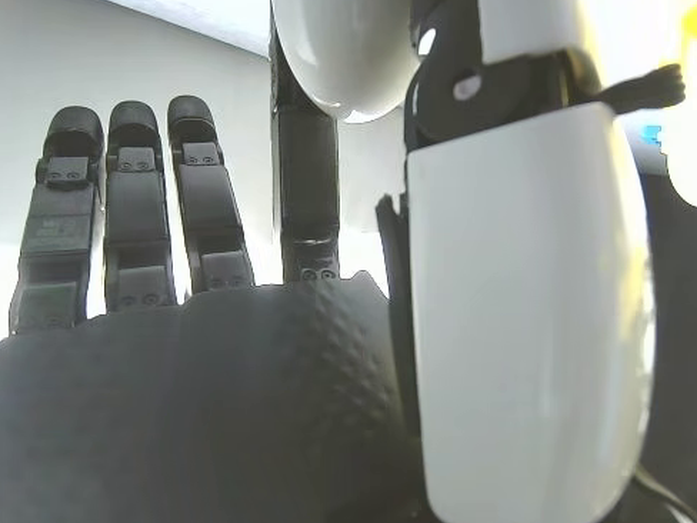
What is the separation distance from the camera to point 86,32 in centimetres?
26.5

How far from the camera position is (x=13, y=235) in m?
0.256

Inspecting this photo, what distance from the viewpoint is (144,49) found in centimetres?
28.6

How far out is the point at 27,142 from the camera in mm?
254

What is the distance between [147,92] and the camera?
29.2 cm

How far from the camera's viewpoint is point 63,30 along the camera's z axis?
0.844 feet
